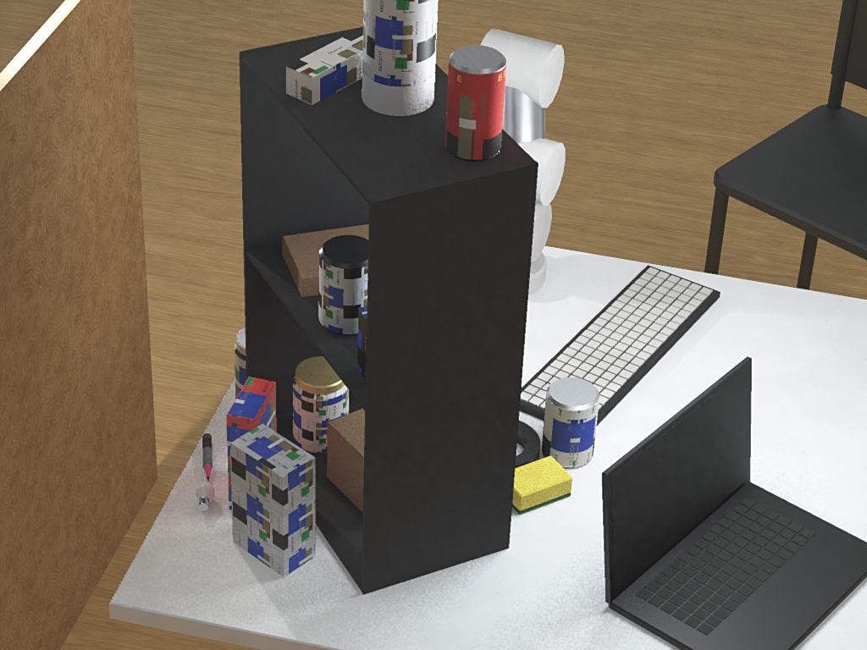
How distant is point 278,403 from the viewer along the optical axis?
2.940 metres

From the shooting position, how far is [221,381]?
4.126 metres

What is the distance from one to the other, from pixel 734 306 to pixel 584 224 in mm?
1440

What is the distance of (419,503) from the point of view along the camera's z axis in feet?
8.593

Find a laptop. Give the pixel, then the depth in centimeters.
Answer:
(717,536), 276.4 centimeters

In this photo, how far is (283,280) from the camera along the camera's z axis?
8.881 feet

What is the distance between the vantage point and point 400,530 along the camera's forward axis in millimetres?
2630

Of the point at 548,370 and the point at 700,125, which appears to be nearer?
the point at 548,370

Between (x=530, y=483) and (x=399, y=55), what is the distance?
0.678 metres

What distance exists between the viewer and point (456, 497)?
2645 millimetres

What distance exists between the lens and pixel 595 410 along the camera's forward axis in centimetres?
284.8

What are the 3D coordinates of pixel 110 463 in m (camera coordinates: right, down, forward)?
(-0.565, 0.242, 3.590)

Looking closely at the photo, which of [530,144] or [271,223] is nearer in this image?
[271,223]

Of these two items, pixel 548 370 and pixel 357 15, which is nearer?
pixel 548 370

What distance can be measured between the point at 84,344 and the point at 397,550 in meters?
0.918

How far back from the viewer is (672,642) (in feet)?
8.549

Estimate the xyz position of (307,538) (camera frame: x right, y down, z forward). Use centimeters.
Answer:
(-16.5, 28.0, 268.8)

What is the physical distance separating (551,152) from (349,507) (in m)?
0.612

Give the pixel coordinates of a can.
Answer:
[475,102]
